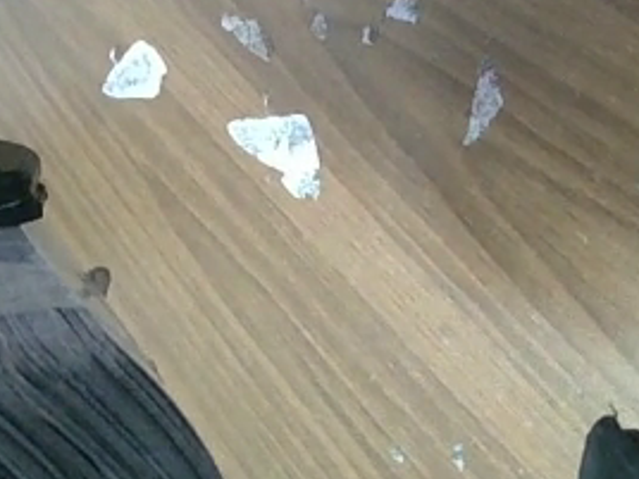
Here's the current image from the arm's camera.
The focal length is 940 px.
Question: For this photo, is pixel 222,299 or pixel 342,387 closer to the camera?
Answer: pixel 342,387

Question: Say how much deeper pixel 246,372 sits than pixel 478,310. Give it in meters. Just the number.
Answer: 0.067

Question: Pixel 342,387 is how far from pixel 382,51? Give it in meters. Just the number.
Answer: 0.074

Question: Straight-line distance, pixel 222,299 to pixel 246,372? Give it in meters. Just the number.
Answer: 0.019

Question: what is distance of pixel 473,403 to the camera
Give it in meters. Just the number.
Answer: 0.172

Question: Of pixel 382,51 and pixel 196,210, is the latter farther from the camera?
Answer: yes

